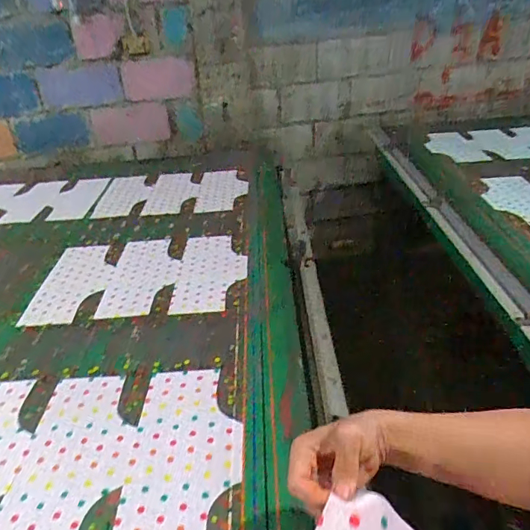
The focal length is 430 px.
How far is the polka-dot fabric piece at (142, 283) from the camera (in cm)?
106.9
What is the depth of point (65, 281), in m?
1.060
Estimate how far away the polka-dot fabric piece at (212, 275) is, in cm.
106.0
